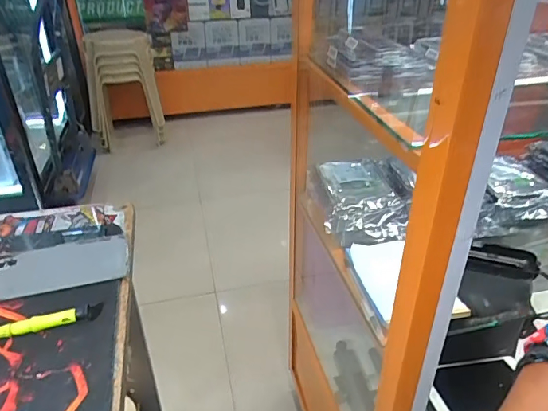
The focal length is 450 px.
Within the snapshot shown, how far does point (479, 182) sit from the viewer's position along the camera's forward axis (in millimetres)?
374

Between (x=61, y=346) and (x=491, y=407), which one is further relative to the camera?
(x=491, y=407)

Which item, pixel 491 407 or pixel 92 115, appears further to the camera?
pixel 92 115

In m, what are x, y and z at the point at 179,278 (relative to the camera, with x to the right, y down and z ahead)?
(-0.369, 0.286, 1.764)

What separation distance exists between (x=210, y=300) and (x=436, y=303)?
1060 millimetres

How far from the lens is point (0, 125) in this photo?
1.479 metres

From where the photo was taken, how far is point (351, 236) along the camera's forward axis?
26.99 inches

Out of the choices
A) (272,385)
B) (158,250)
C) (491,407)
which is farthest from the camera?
(158,250)

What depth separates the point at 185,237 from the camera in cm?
183.2

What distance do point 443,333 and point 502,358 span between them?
46.7cm

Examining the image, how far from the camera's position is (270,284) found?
4.748ft

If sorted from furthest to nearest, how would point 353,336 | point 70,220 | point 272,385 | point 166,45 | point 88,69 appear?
point 166,45 > point 88,69 > point 272,385 > point 353,336 > point 70,220

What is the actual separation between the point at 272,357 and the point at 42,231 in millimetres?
804

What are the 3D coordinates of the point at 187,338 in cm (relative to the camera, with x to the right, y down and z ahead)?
(-25.9, 40.0, 135.0)

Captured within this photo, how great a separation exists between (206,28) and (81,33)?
0.555 meters

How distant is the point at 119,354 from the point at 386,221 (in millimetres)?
453

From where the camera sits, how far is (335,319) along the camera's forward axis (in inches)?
36.37

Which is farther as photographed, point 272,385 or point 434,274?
point 272,385

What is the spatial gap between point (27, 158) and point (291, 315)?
3.793 feet

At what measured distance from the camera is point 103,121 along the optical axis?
7.412 ft

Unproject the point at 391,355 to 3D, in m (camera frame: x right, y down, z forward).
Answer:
(0.132, 0.169, 0.501)

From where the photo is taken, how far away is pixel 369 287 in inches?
28.09

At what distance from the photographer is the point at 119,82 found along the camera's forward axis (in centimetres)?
205.0
